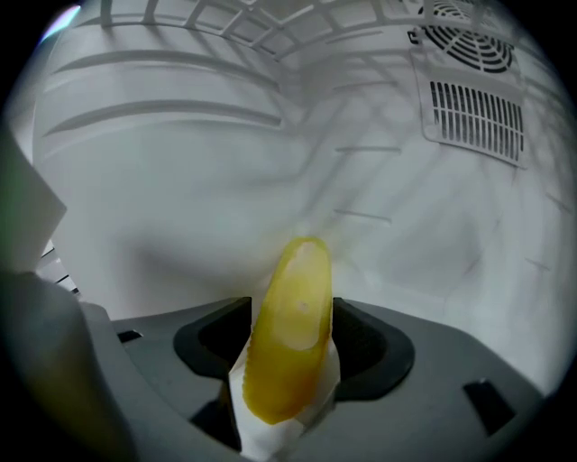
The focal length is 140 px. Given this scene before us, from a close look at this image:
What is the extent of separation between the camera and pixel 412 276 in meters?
0.085

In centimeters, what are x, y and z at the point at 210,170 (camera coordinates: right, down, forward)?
(-5.4, -4.2, 8.1)

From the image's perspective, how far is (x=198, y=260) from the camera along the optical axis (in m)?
0.088

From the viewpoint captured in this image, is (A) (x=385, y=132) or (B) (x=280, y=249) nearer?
(A) (x=385, y=132)

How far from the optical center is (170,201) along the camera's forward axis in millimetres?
67

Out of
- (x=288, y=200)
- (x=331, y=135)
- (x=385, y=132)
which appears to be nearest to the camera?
(x=385, y=132)

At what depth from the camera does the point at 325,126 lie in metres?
0.094

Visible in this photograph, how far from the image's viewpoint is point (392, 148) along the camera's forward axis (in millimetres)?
70

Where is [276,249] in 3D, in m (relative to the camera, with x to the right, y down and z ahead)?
(-0.013, 0.020, 0.141)

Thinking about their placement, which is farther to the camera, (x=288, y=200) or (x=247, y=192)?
(x=288, y=200)

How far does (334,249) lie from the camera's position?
4.92 inches

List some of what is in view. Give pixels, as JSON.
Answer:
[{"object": "fridge wall", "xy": [162, 180]}, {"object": "corn", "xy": [297, 316]}]

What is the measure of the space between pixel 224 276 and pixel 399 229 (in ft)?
0.465

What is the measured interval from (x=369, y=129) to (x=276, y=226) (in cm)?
11.0

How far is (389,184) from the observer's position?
79mm

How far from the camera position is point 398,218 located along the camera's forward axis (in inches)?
3.23

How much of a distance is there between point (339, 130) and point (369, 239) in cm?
9.0

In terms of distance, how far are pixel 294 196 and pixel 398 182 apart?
0.290ft
